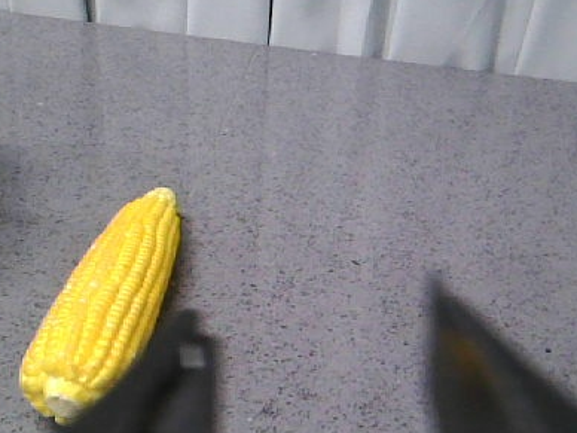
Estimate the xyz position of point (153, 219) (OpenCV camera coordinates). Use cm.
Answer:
(-8.0, 0.2, 43.8)

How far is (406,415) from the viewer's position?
0.385 meters

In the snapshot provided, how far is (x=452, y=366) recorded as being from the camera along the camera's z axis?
0.324ft

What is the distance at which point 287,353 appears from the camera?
16.29 inches

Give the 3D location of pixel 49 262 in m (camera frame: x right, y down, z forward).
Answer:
(-0.148, 0.028, 0.462)

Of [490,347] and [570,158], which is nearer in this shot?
[490,347]

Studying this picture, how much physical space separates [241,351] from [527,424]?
341 millimetres

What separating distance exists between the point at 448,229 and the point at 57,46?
442 mm

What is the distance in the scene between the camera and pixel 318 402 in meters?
0.387

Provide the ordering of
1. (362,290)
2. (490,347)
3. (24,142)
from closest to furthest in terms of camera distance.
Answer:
(490,347) → (362,290) → (24,142)

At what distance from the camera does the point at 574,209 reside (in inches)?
22.11

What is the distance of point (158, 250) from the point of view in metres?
0.417

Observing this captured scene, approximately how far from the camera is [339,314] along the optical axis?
1.454 ft

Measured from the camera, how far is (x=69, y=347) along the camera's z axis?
34.2 centimetres

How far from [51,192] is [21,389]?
179mm

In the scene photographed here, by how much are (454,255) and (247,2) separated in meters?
0.401

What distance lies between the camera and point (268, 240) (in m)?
0.497

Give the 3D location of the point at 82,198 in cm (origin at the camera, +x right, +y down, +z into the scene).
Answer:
(-14.5, -1.3, 52.1)

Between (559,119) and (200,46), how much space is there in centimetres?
37.0

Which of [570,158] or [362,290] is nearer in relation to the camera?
[362,290]

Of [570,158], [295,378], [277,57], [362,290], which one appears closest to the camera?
[295,378]
